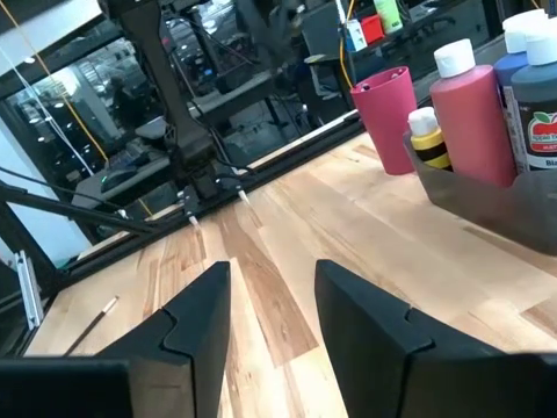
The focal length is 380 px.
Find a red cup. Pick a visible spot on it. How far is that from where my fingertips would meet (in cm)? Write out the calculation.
Where the fingertips would meet: at (281, 275), depth ≈ 10.9 cm
Red cup: at (383, 94), depth ≈ 47.8 cm
Ahead = object depth − fingertip depth = 47.8 − 10.9 = 36.9 cm
Right of the fingertips ≈ 16.6 cm
Down from the fingertips ≈ -16.7 cm
Distance = √(ahead² + right² + down²) = √(36.9² + 16.6² + (-16.7)²) = 43.8 cm
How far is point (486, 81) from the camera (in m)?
0.300
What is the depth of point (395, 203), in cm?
47.1
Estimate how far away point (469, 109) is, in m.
0.313
